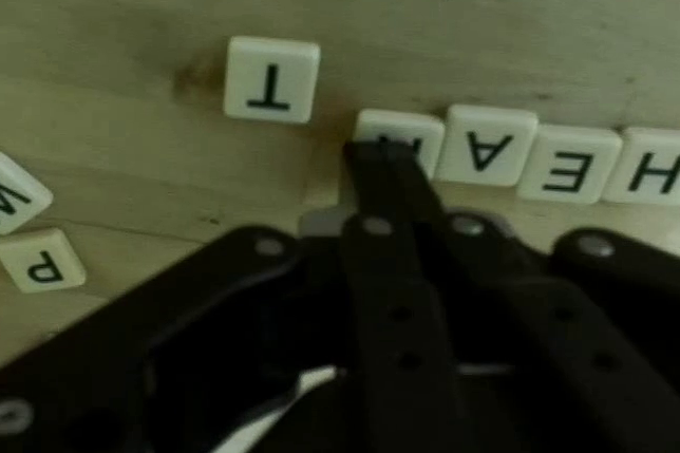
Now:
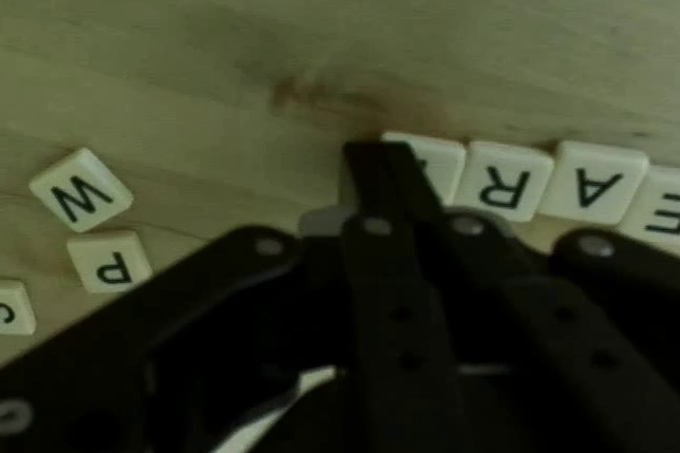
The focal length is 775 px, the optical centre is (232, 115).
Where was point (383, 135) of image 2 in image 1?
[289, 115]
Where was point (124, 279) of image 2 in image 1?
[55, 277]
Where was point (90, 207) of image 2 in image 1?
[9, 209]
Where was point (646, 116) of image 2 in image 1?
[547, 78]
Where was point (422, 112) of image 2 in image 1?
[323, 90]
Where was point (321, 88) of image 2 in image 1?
[220, 74]
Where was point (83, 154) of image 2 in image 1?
out of view
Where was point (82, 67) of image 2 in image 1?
out of view
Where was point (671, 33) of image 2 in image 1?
out of view
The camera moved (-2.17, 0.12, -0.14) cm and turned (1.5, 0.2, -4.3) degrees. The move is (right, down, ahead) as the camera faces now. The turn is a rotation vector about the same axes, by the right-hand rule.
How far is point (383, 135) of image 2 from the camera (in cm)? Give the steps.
Same point in image 1: (289, 115)
Lens distortion: small
Corrected for the turn = (289, 115) rotated by (-1.5, -0.2, 4.3) degrees = (285, 139)
Shift in x = 285 - 383 = -98 px
Pixels from centre = 285 - 232 = 53 px
Depth = (focal length * move right - pixels from centre * move ahead) / shift = (775 * (-2.17) - 53 * (-0.14)) / (-98) = (-1681.75 - (-7.42)) / (-98) = -1674.33 / (-98) = 17.1 cm
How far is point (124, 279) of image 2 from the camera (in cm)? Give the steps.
Same point in image 1: (55, 277)
Lens distortion: small
Corrected for the turn = (55, 277) rotated by (-1.5, -0.2, 4.3) degrees = (39, 284)
Shift in x = 39 - 124 = -85 px
Pixels from centre = 39 - 232 = -193 px
Depth = (focal length * move right - pixels from centre * move ahead) / shift = (775 * (-2.17) - (-193) * (-0.14)) / (-85) = (-1681.75 - 27.02) / (-85) = -1708.77 / (-85) = 20.1 cm
